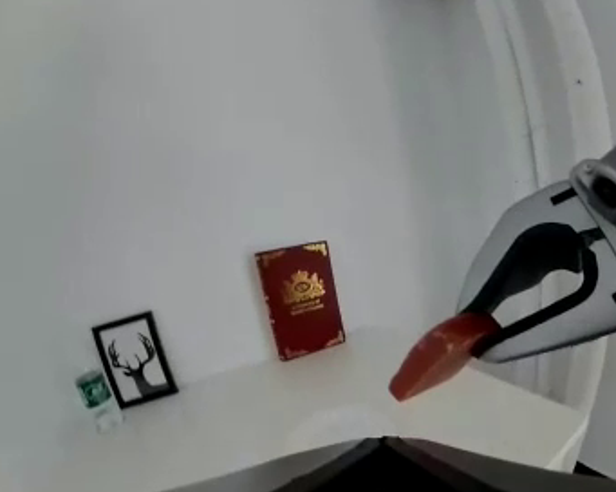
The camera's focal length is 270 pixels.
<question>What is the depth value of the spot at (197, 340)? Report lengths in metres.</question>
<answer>About 0.64 m.</answer>
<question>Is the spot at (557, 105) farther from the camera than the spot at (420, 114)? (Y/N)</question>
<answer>N.</answer>
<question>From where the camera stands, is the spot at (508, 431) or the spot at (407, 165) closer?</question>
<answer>The spot at (508, 431).</answer>
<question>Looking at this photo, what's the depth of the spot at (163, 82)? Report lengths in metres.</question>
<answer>About 0.65 m.</answer>
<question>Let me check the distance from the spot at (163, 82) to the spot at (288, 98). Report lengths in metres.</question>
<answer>About 0.32 m.</answer>
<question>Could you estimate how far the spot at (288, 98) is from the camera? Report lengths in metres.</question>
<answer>About 0.73 m.</answer>
